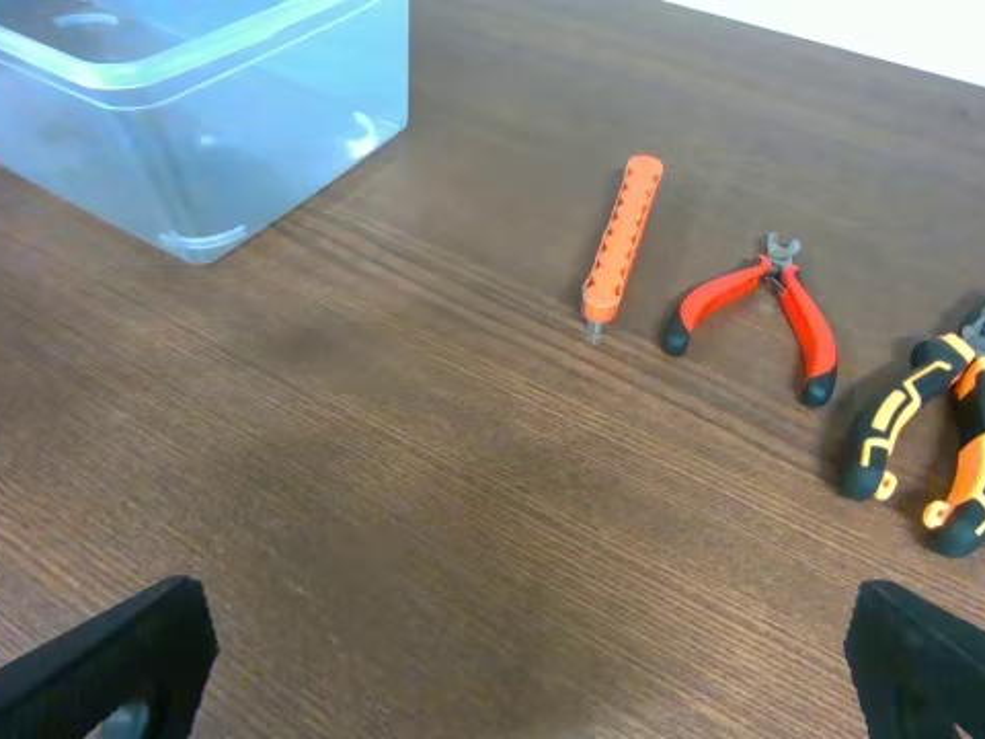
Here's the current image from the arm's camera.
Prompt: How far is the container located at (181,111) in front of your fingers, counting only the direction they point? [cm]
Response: 20.6 centimeters

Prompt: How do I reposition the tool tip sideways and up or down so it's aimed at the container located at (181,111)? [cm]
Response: left: 13.6 centimeters; up: 5.4 centimeters

